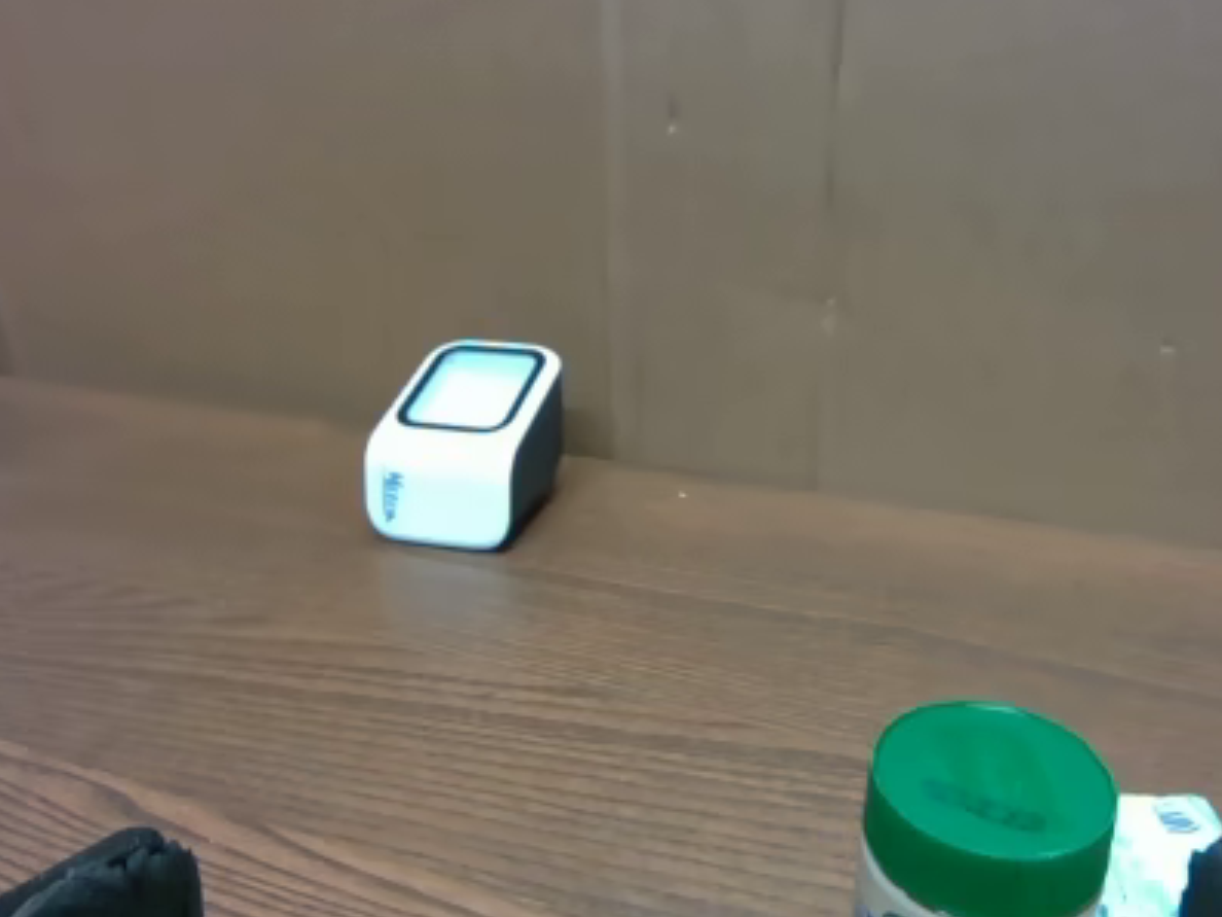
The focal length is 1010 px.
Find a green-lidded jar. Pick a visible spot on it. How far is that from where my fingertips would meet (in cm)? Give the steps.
Where the fingertips would meet: at (708, 885), depth: about 9.5 cm
Green-lidded jar: at (989, 810), depth: about 25.6 cm
Ahead = object depth - fingertip depth = 25.6 - 9.5 = 16.1 cm
Right of the fingertips: about 7.2 cm
Down from the fingertips: about 4.0 cm
Total distance = sqrt(ahead^2 + right^2 + down^2) = sqrt(16.1^2 + 7.2^2 + 4.0^2) = 18.1 cm
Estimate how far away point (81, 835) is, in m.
0.361
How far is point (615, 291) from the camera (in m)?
0.654
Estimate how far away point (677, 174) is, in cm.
60.7
